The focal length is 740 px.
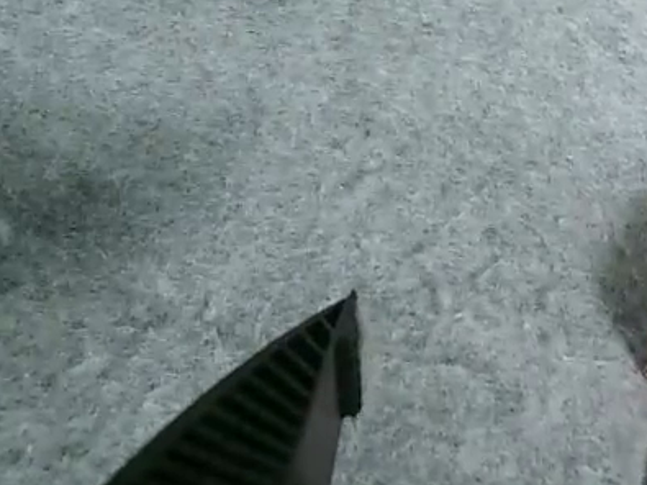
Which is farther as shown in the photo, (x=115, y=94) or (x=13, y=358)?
(x=115, y=94)

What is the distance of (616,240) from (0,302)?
0.232 metres

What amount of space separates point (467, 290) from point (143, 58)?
15.1 cm

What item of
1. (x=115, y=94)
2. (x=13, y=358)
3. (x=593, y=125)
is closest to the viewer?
(x=13, y=358)

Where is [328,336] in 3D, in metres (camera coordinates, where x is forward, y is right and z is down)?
(0.125, 0.001, 0.016)

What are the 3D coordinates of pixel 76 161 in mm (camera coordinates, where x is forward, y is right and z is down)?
(260, -83, -28)

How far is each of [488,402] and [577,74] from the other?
174 mm

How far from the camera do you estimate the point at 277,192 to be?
0.904 feet

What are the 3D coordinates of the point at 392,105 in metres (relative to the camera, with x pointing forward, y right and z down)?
(0.306, 0.029, -0.057)

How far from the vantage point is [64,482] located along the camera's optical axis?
0.218 m

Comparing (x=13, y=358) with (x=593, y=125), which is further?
(x=593, y=125)

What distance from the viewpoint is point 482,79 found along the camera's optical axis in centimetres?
32.7

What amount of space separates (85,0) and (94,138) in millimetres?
61

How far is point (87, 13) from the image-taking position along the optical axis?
11.30 inches

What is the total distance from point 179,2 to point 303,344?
220 millimetres

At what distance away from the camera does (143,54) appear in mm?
287

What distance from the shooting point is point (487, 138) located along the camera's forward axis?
12.26 inches

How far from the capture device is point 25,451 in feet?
0.719

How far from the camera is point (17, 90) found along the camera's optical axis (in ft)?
0.870

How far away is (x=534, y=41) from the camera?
34.6 cm

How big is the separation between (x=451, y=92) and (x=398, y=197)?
6.3 cm

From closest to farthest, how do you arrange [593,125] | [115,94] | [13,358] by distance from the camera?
[13,358] < [115,94] < [593,125]
